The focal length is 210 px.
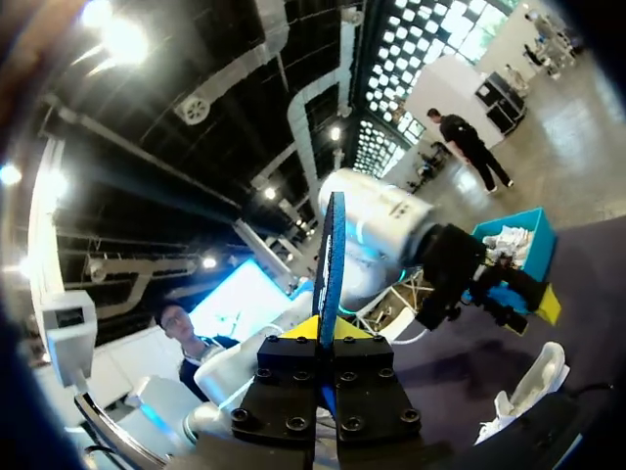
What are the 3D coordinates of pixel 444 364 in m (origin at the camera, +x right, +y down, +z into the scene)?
(0.387, 0.409, 0.506)

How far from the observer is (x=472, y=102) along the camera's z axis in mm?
3209

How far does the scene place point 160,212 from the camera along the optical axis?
4.013 meters

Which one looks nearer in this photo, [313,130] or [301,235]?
[313,130]

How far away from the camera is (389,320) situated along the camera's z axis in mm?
2464

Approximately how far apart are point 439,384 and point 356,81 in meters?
7.703

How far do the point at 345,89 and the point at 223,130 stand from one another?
163.65 inches

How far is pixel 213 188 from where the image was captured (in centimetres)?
506.7

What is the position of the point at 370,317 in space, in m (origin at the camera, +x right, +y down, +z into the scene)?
(0.671, 1.194, 2.992)

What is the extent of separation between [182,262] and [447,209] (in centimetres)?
784.3

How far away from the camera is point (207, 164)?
14.426 feet

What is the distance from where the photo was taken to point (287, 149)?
20.048ft

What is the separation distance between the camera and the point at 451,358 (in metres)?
0.501

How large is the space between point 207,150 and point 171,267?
401.0cm

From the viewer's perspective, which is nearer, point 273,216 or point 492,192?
point 492,192

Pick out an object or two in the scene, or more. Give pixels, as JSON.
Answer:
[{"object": "insole", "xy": [331, 260]}]

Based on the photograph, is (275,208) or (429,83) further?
(275,208)

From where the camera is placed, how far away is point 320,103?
5.353 metres
